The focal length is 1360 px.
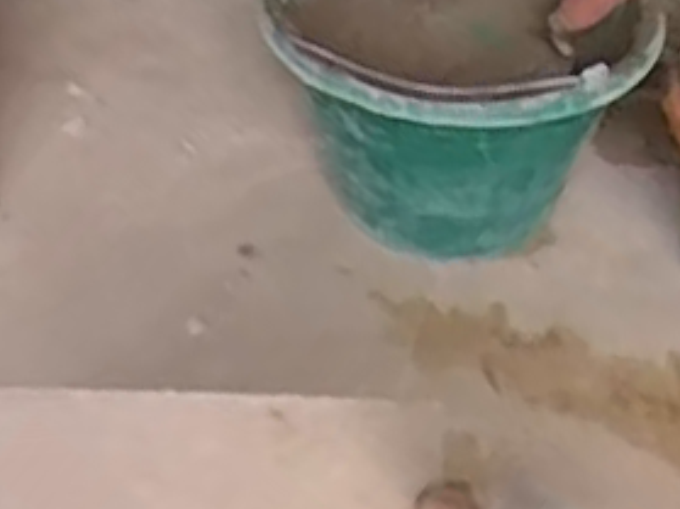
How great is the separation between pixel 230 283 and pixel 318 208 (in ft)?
0.328

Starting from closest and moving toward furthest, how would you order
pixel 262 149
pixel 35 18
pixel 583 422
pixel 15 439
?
pixel 15 439 → pixel 583 422 → pixel 262 149 → pixel 35 18

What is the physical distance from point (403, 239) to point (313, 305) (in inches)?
3.39

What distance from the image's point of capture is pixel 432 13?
1.075m

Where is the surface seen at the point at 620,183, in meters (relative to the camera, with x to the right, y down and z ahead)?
(0.228, -0.058, 1.101)

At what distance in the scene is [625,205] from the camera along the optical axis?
108.4 centimetres

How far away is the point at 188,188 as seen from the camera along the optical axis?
1.081m

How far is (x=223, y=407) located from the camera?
244 mm

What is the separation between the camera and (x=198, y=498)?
0.787ft

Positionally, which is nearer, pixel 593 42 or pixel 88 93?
pixel 593 42

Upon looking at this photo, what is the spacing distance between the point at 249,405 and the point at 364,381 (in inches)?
26.38

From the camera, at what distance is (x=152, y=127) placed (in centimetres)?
113.9

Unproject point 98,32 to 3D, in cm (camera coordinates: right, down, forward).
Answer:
(-21.8, -20.1, 124.7)

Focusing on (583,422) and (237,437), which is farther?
(583,422)

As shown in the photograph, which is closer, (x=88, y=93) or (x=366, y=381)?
(x=366, y=381)

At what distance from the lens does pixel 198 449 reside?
0.241m

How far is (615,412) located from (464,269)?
6.65 inches

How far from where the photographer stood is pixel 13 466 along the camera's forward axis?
0.227m

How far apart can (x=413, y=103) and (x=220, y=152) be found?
282 mm

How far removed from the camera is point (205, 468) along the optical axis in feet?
0.792

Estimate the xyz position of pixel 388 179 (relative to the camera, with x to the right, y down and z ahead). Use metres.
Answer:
(0.035, -0.053, 0.960)

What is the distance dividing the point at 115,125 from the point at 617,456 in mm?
516

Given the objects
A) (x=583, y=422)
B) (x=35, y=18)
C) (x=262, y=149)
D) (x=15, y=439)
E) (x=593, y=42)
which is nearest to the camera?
(x=15, y=439)
